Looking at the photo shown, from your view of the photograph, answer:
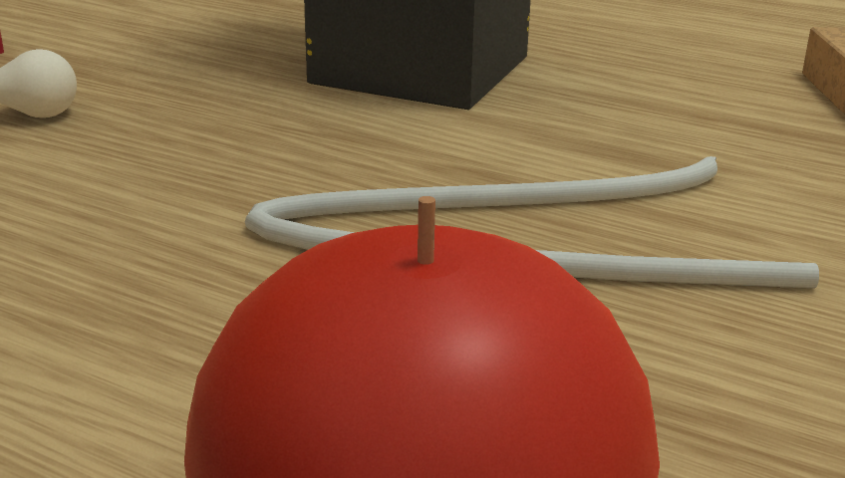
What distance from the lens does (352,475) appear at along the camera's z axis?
0.143 meters

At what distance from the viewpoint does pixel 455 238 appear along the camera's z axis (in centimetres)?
17.2

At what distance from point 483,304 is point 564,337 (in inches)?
0.50

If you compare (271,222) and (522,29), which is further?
(522,29)

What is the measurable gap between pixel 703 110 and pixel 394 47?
0.400 ft

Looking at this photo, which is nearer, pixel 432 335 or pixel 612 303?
pixel 432 335

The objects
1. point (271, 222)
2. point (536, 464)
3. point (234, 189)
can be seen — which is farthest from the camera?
point (234, 189)

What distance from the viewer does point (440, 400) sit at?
0.145 metres

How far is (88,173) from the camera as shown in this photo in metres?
0.358

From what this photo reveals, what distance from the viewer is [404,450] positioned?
14.3 centimetres

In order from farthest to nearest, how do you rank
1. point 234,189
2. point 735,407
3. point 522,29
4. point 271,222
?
1. point 522,29
2. point 234,189
3. point 271,222
4. point 735,407

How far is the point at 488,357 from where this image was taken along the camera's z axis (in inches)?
5.87

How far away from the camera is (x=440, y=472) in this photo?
0.142m

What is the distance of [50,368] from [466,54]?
20.6cm

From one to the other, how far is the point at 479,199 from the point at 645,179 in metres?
0.054

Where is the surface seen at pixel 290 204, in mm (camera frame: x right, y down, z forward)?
(-40, -10, 327)

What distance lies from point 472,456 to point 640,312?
15.3 cm

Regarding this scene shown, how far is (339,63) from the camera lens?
42.8 cm

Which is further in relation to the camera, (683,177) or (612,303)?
(683,177)

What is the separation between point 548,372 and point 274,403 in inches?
1.51

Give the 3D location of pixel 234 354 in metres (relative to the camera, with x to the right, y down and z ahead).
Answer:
(-0.028, 0.017, 0.161)

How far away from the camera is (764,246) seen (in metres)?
0.321

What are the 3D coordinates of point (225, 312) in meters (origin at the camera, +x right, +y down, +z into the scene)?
(-0.051, 0.019, 0.283)
